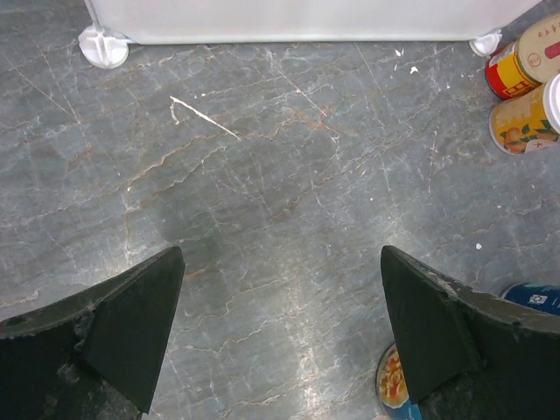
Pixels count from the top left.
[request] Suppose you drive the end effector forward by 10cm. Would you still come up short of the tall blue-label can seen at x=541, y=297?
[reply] no
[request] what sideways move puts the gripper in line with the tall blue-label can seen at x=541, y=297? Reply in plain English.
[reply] The horizontal offset in the image from the tool tip to the tall blue-label can seen at x=541, y=297 is 24.9cm right.
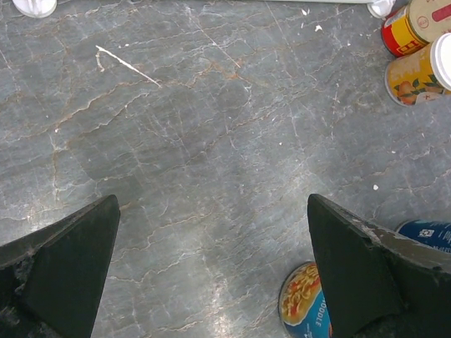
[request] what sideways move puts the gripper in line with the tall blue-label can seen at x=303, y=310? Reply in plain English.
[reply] The horizontal offset in the image from the tool tip to the tall blue-label can seen at x=303, y=310 is 8.0cm right.
